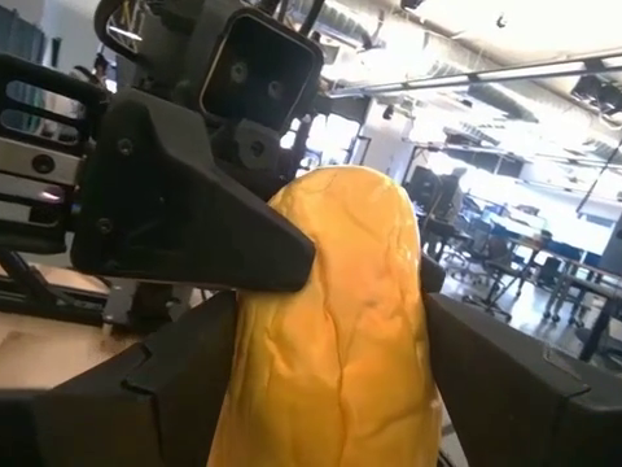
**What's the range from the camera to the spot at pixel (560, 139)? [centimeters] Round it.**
498 centimeters, roughly.

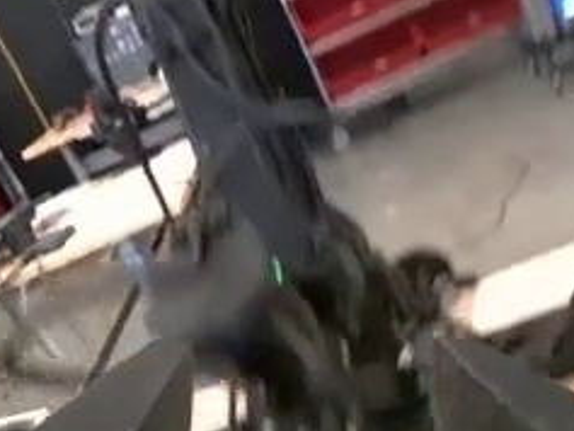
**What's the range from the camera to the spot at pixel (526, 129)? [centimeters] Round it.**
343 centimeters, roughly.

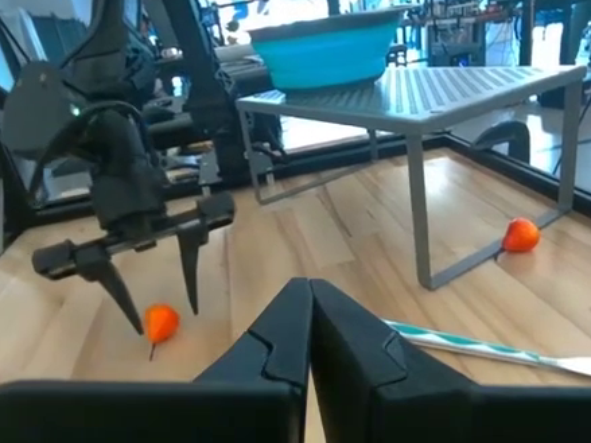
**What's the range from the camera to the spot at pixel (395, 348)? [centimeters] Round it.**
7 centimeters, roughly.

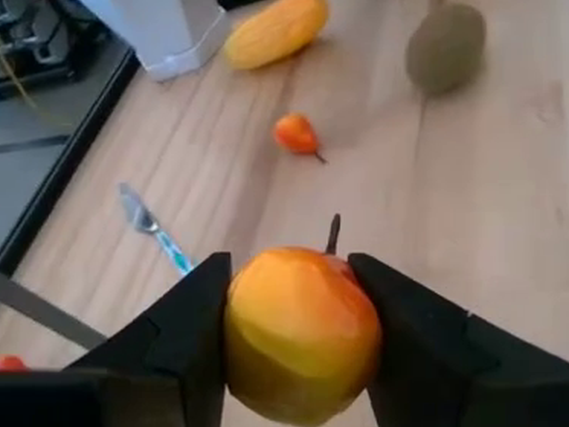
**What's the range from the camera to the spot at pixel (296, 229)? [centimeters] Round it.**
37 centimeters, roughly.

